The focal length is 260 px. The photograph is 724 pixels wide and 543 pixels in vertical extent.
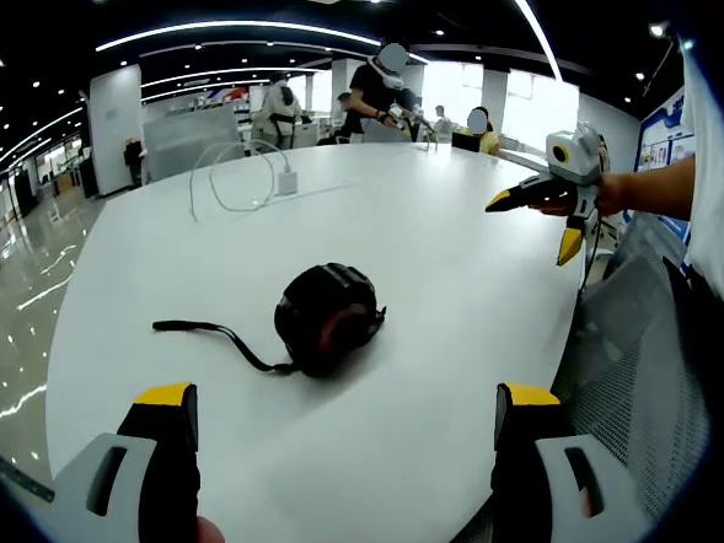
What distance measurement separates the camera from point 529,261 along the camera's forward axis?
0.416m

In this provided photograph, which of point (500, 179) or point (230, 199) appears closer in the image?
point (230, 199)

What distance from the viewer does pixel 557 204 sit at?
0.283m

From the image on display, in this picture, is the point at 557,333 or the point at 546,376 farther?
the point at 557,333

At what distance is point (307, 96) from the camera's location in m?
5.505

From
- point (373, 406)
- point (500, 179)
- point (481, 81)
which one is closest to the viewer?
point (373, 406)

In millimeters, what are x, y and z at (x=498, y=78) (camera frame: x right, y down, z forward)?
(2910, -4052, 3760)

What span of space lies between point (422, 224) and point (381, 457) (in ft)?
1.388

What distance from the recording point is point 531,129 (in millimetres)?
3842

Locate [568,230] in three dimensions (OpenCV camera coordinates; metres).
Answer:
(0.259, -0.050, 0.246)

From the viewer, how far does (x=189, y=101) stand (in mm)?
4272

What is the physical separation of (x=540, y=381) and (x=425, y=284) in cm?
19.5

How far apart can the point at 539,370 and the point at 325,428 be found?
9.08 inches

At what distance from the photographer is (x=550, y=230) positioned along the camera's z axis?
56.6cm

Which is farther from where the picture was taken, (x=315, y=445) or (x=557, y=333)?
(x=557, y=333)

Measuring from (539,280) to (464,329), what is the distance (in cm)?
20.8

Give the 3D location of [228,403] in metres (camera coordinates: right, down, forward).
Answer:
(-0.114, 0.114, 0.181)

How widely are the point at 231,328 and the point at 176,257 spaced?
0.698 ft

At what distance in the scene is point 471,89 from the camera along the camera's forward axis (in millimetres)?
4310

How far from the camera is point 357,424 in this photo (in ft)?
0.608

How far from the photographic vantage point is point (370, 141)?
1512mm

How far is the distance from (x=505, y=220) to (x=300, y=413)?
61.9cm

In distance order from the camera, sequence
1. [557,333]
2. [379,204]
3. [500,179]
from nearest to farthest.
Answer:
[557,333]
[379,204]
[500,179]
